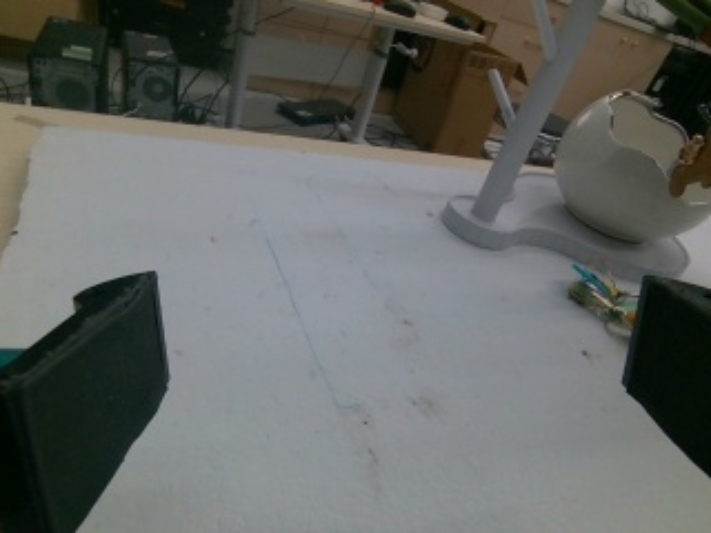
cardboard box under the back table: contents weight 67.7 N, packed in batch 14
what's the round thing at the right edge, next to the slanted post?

It's a glossy white bowl with a jagged rim, like a cracked eggshell.

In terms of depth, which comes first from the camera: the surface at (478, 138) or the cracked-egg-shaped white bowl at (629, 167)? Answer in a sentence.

It looks like the cracked-egg-shaped white bowl at (629, 167) is nearer.

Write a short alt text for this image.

Wrist-camera view of a mostly bare, stained white work surface between two dark gripper jaws, with a cluttered room behind.

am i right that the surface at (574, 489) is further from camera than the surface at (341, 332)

Nope.

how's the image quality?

Dim, soft and a bit grainy

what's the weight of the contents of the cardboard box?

67.7 N

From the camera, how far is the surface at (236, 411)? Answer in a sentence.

It's 0.190 m away.

